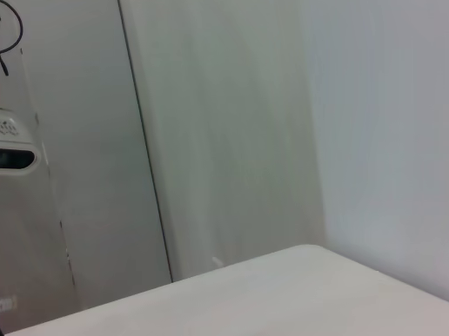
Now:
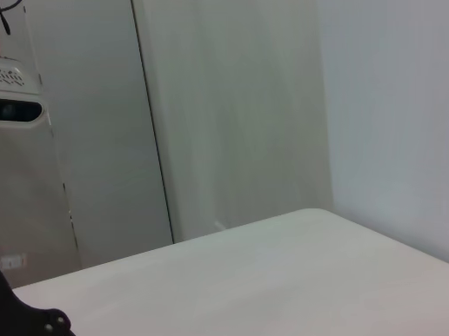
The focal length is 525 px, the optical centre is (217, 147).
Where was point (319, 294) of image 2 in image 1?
[314, 333]
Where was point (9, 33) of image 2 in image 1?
[6, 74]
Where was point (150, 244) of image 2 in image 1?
[148, 281]
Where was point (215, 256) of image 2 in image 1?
[210, 295]
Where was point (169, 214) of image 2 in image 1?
[166, 249]
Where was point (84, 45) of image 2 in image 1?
[80, 84]
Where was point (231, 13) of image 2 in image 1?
[223, 52]
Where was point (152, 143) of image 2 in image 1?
[149, 179]
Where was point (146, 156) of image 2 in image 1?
[143, 192]
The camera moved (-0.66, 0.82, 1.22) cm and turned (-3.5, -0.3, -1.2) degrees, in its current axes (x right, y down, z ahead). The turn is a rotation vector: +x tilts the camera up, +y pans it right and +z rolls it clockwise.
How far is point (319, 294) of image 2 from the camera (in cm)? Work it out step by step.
Same point in image 1: (314, 333)
Lens distortion: small
With the camera's turn undone = (314, 333) rotated by (3.5, 0.3, 1.2) degrees = (311, 300)
Parallax in x = 311 - 319 = -8 px, too small to triangulate
Depth by eye ≈ 54.0 cm
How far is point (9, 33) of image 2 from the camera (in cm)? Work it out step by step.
Same point in image 1: (6, 74)
Lens distortion: small
With the camera's turn undone = (6, 74) rotated by (3.5, 0.3, 1.2) degrees = (9, 37)
Parallax in y = 37 - 33 = 4 px, too small to triangulate
Depth by eye ≈ 187.0 cm
